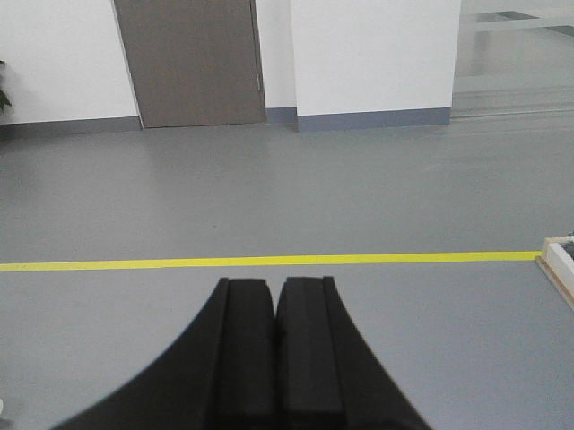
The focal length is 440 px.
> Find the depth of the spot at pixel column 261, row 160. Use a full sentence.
The camera is separated from the spot at pixel column 261, row 160 by 8.0 ft.
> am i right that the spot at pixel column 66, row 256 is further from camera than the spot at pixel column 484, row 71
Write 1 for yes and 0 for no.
0
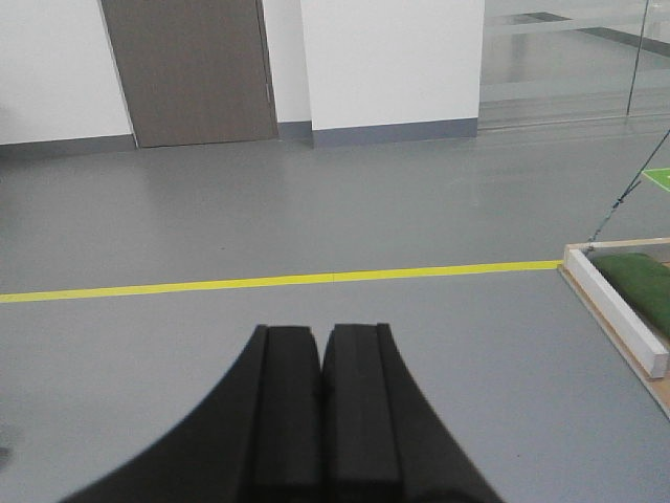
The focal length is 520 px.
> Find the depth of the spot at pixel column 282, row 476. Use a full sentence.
The camera is separated from the spot at pixel column 282, row 476 by 0.3 ft.
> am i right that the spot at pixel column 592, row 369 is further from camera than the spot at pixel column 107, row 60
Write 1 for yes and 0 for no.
0
